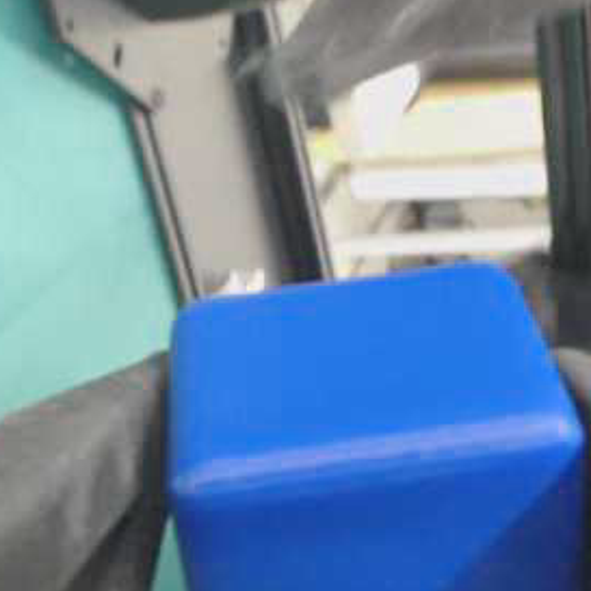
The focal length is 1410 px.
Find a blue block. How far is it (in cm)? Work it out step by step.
Location: (377, 434)
Opposite edges: (181, 543), (581, 477)
Size in the image = sqrt((581 - 181)^2 + (543 - 477)^2) = 405 px
True size ≈ 3.7 cm
Depth = focal length * true size / size in the image = 1410 * 3.7 / 405 = 12.9 cm
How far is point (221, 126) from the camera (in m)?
0.735
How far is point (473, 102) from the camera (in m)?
1.908
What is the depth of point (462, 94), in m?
1.903
